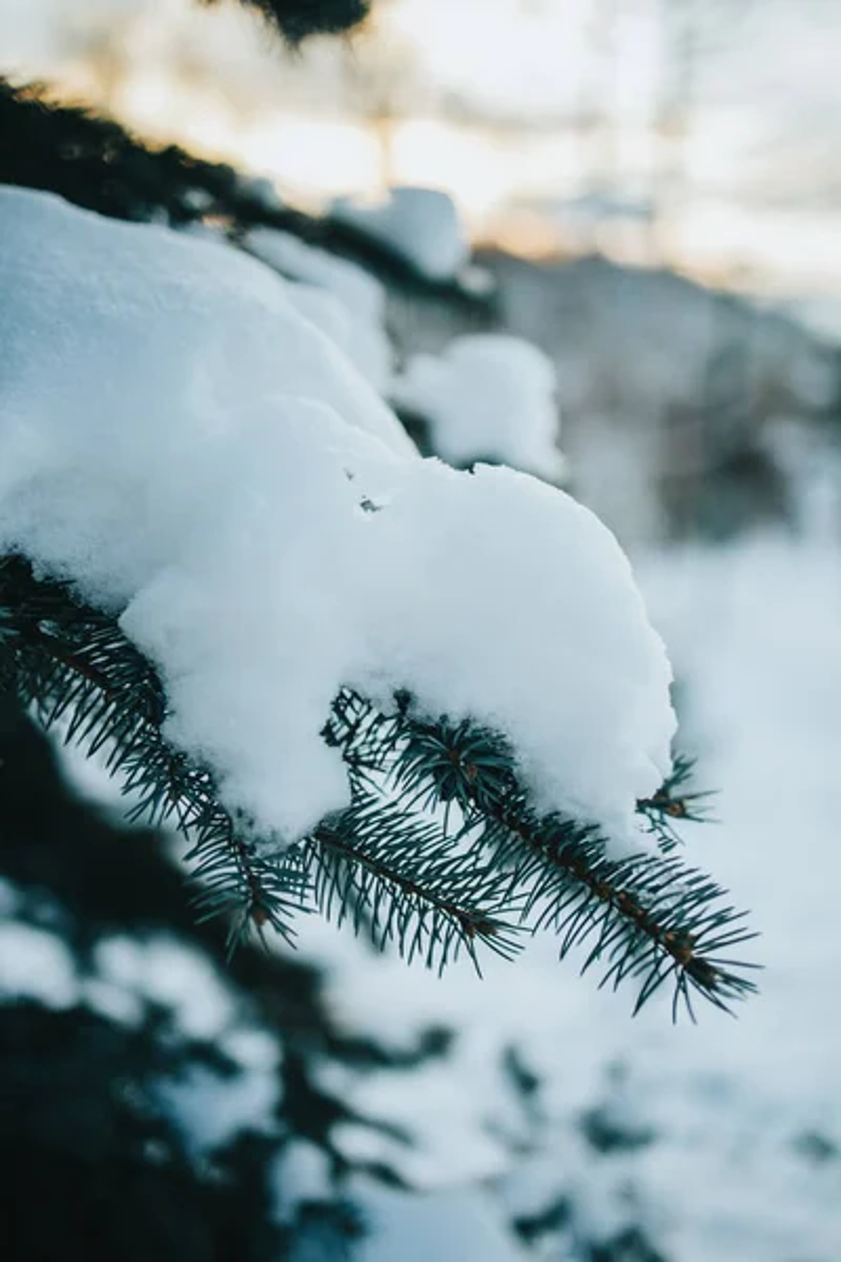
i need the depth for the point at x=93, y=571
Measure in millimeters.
413 mm.
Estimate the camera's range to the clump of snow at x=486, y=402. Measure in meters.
0.649 m.
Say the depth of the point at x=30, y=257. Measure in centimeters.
47.5 cm.
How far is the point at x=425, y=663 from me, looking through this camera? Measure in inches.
15.5 in.
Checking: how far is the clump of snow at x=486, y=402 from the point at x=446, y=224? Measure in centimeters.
17.0 cm.
